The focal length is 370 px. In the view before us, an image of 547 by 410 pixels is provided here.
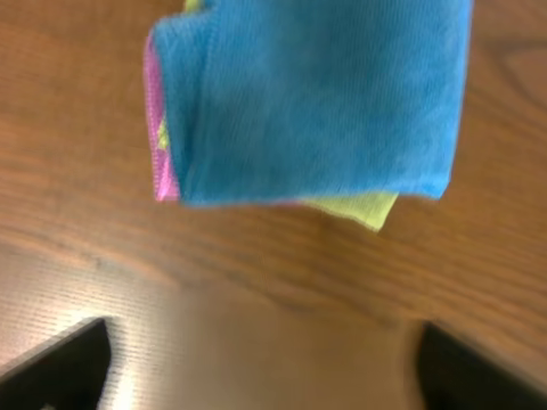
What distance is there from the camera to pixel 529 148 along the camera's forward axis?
332 mm

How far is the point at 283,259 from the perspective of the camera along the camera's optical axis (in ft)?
0.934

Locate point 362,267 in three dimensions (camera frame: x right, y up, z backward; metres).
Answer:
(0.072, -0.050, -0.300)

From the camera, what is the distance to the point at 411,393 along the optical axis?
317 mm

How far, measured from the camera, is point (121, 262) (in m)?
0.257

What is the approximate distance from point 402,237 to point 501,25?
20.0cm

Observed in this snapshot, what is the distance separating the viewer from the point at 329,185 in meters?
0.189

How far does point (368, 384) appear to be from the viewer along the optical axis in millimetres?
307

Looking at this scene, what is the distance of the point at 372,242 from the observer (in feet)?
0.987

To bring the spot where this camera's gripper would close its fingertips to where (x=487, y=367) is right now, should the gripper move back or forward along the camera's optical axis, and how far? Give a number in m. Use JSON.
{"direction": "back", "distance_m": 0.026}

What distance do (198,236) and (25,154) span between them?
12.8cm

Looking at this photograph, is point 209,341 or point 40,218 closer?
point 40,218

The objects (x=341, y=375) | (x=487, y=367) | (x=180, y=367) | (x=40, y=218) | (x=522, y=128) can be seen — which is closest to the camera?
(x=487, y=367)

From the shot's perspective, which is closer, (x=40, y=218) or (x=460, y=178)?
(x=40, y=218)

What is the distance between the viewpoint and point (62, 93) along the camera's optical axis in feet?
0.796

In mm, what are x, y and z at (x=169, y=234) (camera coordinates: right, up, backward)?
(-75, -21, -264)

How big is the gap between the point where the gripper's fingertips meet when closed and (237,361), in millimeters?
205

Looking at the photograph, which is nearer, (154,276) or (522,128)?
(154,276)

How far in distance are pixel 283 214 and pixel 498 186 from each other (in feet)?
0.637

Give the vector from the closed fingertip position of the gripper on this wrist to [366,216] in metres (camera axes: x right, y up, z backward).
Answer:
(0.063, 0.026, -0.140)

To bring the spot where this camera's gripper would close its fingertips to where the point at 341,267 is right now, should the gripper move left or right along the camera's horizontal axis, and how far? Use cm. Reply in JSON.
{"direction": "right", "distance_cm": 5.8}

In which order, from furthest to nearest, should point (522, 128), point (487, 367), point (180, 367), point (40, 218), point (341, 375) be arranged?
point (522, 128) > point (341, 375) > point (180, 367) > point (40, 218) > point (487, 367)

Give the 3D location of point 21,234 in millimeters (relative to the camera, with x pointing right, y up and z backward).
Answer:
(-170, -20, -241)

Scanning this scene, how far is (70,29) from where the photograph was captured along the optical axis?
0.242m

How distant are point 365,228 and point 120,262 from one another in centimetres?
18.8

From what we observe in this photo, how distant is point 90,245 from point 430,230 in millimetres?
265

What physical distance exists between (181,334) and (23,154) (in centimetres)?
16.6
